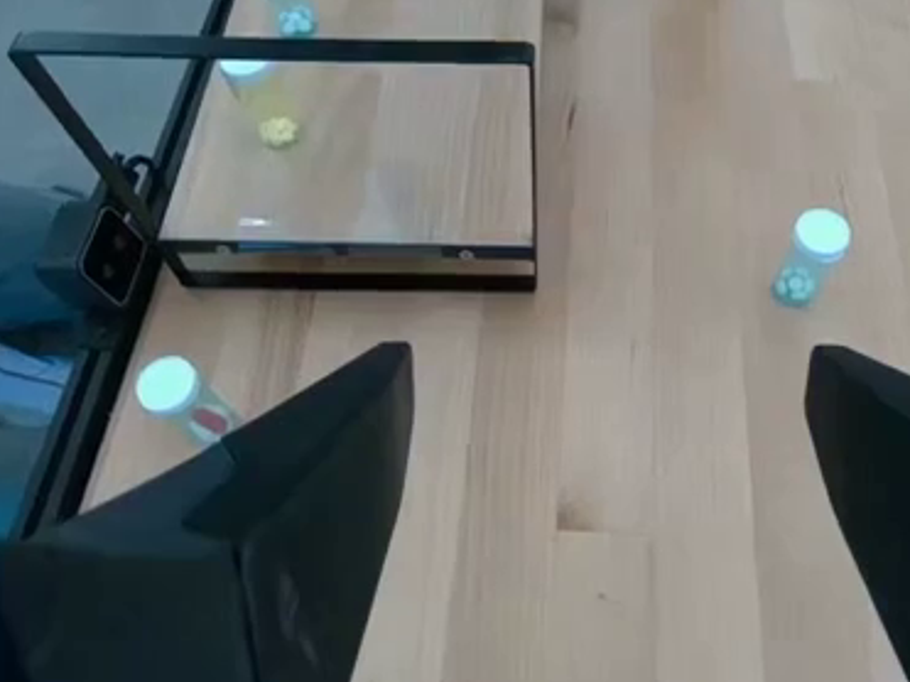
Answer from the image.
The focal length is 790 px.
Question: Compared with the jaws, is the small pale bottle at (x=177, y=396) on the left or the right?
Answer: left

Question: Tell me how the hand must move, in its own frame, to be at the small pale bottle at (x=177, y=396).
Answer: 17.3 cm left, 12.9 cm down, 21.3 cm forward

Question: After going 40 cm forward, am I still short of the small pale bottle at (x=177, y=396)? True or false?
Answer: false

